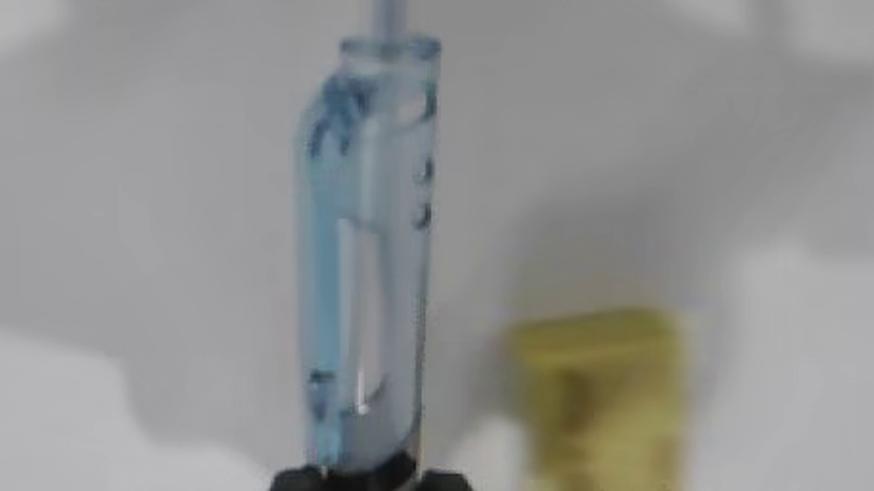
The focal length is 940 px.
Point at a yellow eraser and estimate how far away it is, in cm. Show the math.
Pixel: (602, 373)
Endpoints: (530, 442), (681, 424)
Size in the image = √((681 - 530)² + (442 - 424)²) = 152 px
True size ≈ 2.2 cm
Distance = focal length · true size / size in the image = 940 · 2.2 / 152 = 13.6 cm
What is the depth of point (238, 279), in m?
0.13
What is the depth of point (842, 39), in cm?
12.7
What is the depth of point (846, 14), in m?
0.13
